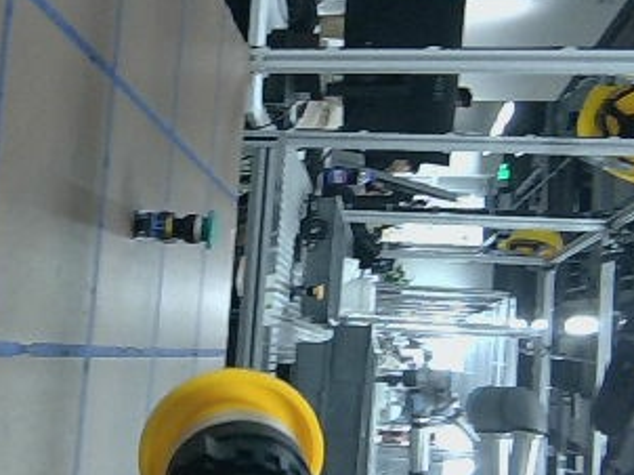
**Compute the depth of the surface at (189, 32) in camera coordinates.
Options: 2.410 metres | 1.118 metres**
1.118 metres

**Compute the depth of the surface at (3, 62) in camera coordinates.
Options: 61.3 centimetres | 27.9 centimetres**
61.3 centimetres

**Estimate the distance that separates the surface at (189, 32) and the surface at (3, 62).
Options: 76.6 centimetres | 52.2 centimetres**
52.2 centimetres

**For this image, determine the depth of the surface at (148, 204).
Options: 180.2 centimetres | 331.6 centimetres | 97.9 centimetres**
97.9 centimetres

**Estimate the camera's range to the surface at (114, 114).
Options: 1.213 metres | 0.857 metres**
0.857 metres

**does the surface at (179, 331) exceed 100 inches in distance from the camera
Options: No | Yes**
No

